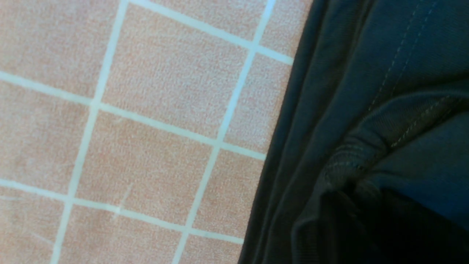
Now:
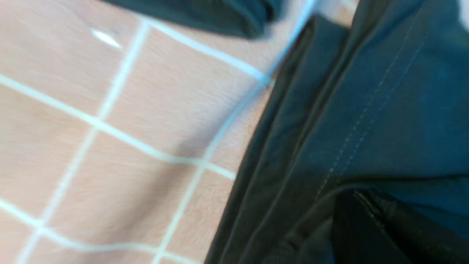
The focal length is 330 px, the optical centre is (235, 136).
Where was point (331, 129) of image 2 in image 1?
out of view
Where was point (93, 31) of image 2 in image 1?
out of view
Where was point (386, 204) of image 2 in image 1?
on the gripper
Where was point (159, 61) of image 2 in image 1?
out of view
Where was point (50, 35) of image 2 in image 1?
out of view
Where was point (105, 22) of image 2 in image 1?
out of view
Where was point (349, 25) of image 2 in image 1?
out of view
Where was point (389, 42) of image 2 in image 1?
out of view
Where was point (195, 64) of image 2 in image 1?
out of view
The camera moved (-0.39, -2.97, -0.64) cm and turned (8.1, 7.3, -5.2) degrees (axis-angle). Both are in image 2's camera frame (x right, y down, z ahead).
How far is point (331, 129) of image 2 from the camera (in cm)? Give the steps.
Same point in image 1: out of view, so can't triangulate
Depth ≈ 11.9 cm
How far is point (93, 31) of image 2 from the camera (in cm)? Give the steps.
Same point in image 1: out of view, so can't triangulate
Depth ≈ 10.9 cm
